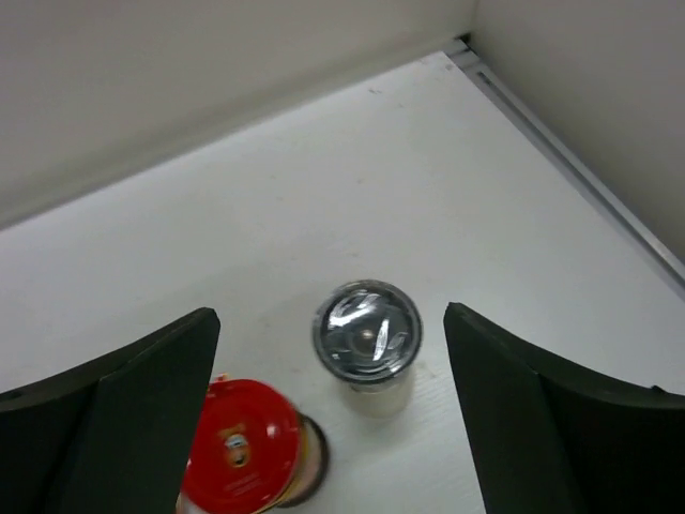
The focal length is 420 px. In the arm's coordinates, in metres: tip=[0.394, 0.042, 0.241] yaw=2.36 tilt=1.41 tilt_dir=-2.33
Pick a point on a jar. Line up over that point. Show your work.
Jar: pixel (367, 331)
Where the gripper would land: (358, 381)
Offset right in the picture ≈ 0.006 m
Offset up in the picture ≈ 0.028 m
Picture right, in the arm's axes = (cos(yaw), sin(yaw)) = (cos(2.36), sin(2.36)) = (-0.710, 0.704)
Picture up, in the arm's axes = (-sin(yaw), cos(yaw)) = (-0.704, -0.710)
Move = offset right * picture right + offset up * picture up = 0.006 * (-0.710, 0.704) + 0.028 * (-0.704, -0.710) = (-0.024, -0.016) m
New position = tip + move = (0.394, 0.042) + (-0.024, -0.016) = (0.370, 0.026) m
Length of the move = sqrt((-0.024)^2 + (-0.016)^2) = 0.029 m
Lined up before the move (within 0.02 m)? 0.029 >= 0.02, so no
